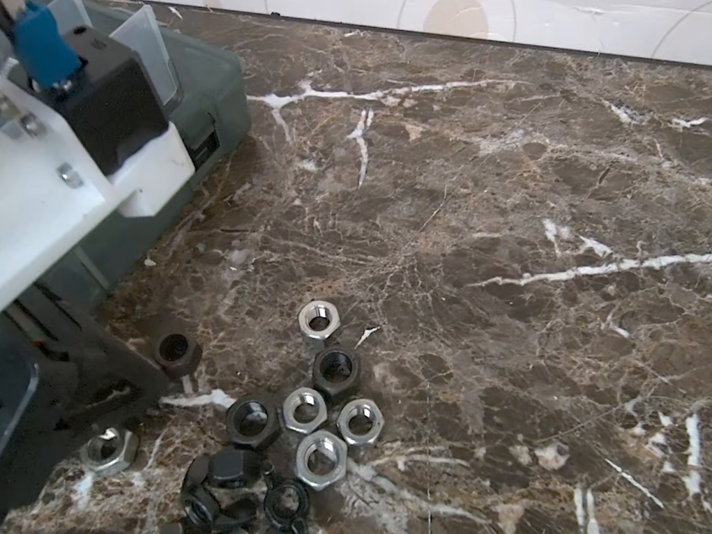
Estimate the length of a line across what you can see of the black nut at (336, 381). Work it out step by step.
Real size: about 2.8 cm
Endpoints: (336, 346), (336, 404)
Apparent size = 404 - 346 = 58 px
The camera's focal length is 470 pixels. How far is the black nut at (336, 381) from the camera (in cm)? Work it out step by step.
Distance = focal length * real size / apparent size = 470 * 2.8 / 58 = 22.7 cm
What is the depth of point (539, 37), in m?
0.412
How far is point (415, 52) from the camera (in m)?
0.377
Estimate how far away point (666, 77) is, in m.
0.368
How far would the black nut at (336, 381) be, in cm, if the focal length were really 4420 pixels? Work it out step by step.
Distance = focal length * real size / apparent size = 4420 * 2.8 / 58 = 213.4 cm
